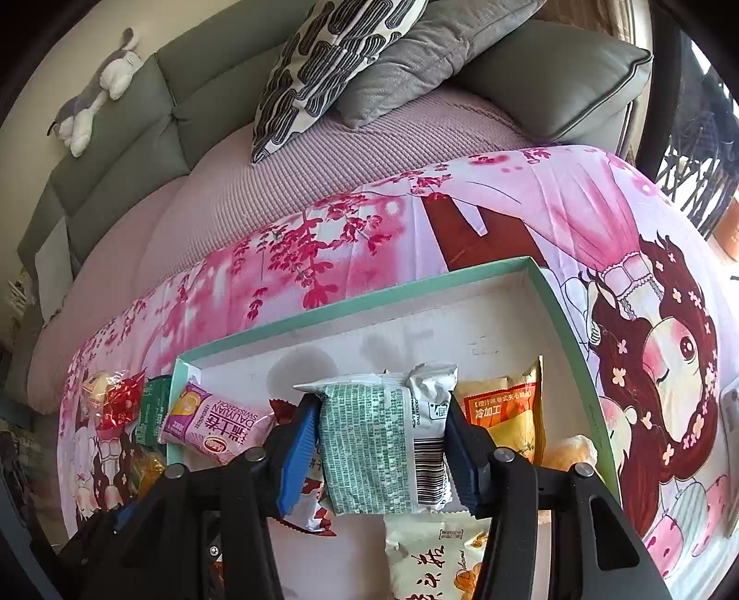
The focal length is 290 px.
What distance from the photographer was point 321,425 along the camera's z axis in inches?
3.98

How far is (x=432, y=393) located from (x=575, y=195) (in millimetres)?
248

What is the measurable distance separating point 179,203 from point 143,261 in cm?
13.9

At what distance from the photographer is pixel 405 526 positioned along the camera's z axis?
12.0cm

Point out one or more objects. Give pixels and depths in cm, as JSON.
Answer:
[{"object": "orange pack", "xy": [505, 415], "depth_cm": 11.4}, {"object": "pink Daliyuan roll pack", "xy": [216, 426], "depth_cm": 15.3}, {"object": "white pack", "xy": [434, 560], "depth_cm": 10.4}, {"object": "green-and-white snack pack", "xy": [369, 447], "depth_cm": 9.9}]

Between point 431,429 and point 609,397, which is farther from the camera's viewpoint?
point 609,397

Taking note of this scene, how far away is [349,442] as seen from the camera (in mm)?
99

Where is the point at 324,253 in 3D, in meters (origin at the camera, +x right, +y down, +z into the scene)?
(-0.043, -0.062, 0.237)

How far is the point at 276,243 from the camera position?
0.262 metres

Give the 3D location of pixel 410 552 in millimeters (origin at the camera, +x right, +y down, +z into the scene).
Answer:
(18, 116, 111)

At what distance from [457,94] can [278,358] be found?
45.3 centimetres

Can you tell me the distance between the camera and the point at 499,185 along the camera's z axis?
0.736 feet

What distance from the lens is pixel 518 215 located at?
206 mm

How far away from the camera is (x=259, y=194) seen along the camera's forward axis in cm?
32.5

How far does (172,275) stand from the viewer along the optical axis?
0.324 m

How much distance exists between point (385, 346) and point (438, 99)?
15.27 inches

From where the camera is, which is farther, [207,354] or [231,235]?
[231,235]

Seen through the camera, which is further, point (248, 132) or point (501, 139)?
point (248, 132)
